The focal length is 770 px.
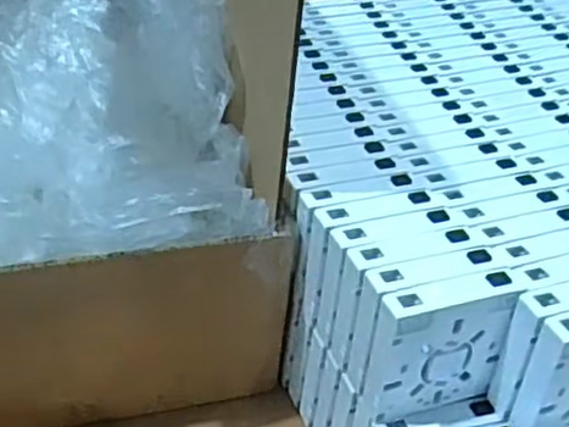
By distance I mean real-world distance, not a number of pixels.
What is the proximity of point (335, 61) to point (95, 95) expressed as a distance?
0.22m

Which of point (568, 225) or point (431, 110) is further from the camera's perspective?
point (431, 110)

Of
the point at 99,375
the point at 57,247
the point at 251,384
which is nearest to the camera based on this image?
the point at 57,247

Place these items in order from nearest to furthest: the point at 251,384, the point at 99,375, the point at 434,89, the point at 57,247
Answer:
1. the point at 57,247
2. the point at 99,375
3. the point at 251,384
4. the point at 434,89

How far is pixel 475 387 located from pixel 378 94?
25.1cm

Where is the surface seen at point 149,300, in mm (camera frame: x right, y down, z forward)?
(-86, 55, 481)

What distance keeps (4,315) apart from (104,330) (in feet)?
0.20

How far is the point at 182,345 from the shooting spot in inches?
20.28

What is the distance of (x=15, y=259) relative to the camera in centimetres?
44.5

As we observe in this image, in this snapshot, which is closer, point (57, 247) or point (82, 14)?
point (57, 247)

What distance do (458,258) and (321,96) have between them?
204 mm

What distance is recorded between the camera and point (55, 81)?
0.51 metres

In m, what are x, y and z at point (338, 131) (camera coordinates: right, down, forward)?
(0.039, -0.060, 0.563)

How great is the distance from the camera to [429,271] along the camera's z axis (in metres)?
0.44

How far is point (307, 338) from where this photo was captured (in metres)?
0.53

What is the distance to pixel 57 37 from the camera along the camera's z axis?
1.772 feet

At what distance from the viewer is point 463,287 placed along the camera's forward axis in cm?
43.0

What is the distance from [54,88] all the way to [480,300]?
0.30 metres

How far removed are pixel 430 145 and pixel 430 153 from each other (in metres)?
0.01

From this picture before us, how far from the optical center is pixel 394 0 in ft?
2.52

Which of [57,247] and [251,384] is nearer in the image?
[57,247]

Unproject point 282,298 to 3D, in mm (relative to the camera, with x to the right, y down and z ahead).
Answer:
(-2, 59, 532)

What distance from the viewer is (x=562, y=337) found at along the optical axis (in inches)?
16.10
